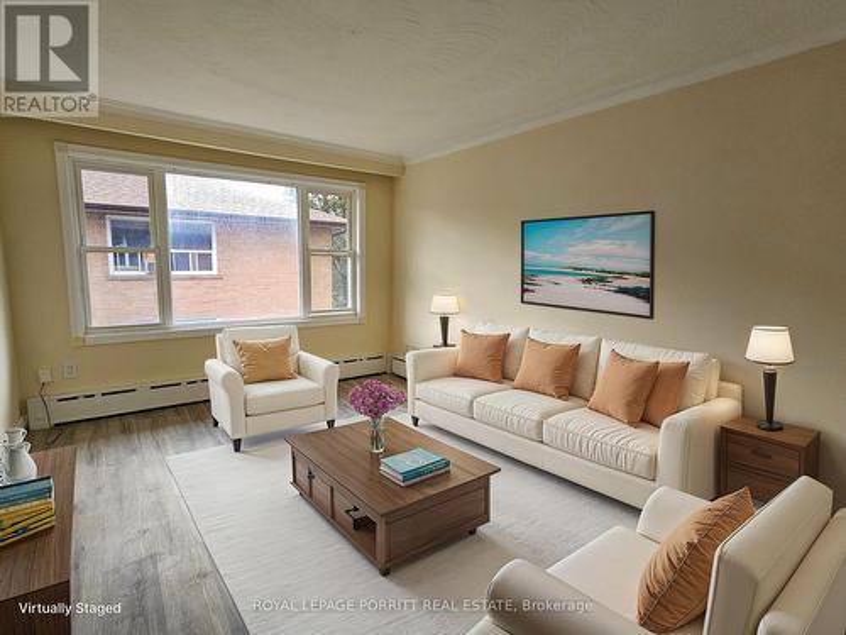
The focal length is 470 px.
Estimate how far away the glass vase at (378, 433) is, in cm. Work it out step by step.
Opposite edges: (377, 417), (378, 454)
Actual size ≈ 21.8 cm
Size in pixels = √((378 - 377)² + (454 - 417)²) = 37 px
Distance from the camera = focal length · actual size / size in pixels = 470 · 21.8 / 37 = 276.9 cm
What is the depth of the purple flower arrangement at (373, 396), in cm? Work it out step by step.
Opposite edges: (348, 398), (405, 398)
Actual size ≈ 32.2 cm
Size in pixels = 405 - 348 = 57 px
Distance from the camera = focal length · actual size / size in pixels = 470 · 32.2 / 57 = 265.5 cm
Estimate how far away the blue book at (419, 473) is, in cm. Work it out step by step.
Opposite edges: (380, 470), (449, 471)
Actual size ≈ 35.2 cm
Size in pixels = √((449 - 380)² + (471 - 470)²) = 69 px
Distance from the camera = focal length · actual size / size in pixels = 470 · 35.2 / 69 = 239.8 cm
